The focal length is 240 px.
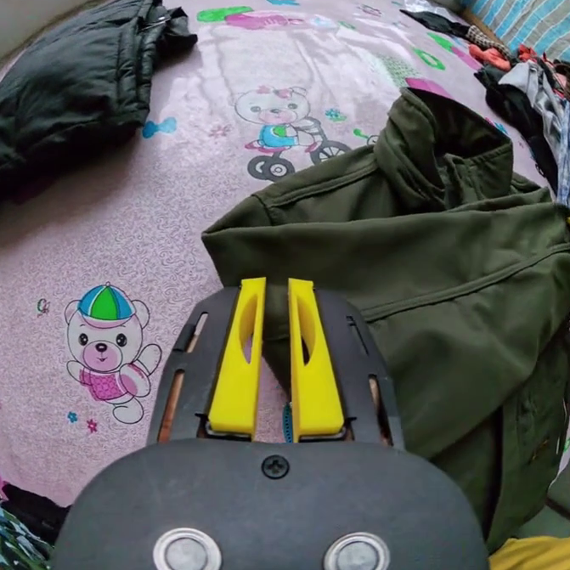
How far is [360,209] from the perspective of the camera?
0.225 m

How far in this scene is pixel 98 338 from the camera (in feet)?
0.612

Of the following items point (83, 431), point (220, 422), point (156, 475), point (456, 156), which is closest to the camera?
point (156, 475)

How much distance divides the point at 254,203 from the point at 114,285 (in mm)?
159

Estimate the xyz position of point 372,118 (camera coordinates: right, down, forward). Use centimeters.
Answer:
(12.4, -22.7, 26.9)

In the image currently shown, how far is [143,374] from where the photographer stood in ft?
0.610

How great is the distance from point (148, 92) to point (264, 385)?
0.370 m

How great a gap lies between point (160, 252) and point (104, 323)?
0.092 meters

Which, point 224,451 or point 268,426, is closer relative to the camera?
point 224,451

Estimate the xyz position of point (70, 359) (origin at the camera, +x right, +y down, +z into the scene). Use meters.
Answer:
(-0.223, 0.079, 0.177)

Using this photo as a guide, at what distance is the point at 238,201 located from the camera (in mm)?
225

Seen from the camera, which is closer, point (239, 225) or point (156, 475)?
point (156, 475)

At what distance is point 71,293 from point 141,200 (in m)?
0.127

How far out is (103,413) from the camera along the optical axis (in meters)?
0.173

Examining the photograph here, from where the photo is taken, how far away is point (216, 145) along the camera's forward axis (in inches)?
9.26

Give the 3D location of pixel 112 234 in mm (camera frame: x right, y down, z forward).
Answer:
(-180, -54, 205)

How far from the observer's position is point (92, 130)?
0.164 metres

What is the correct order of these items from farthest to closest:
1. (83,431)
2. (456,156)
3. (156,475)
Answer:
(456,156), (83,431), (156,475)

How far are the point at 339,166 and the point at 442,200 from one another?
11.5 centimetres

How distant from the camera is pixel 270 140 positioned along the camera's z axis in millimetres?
243

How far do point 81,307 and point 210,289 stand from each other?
0.145 metres

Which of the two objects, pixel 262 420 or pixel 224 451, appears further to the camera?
pixel 262 420

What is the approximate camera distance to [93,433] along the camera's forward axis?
166 millimetres
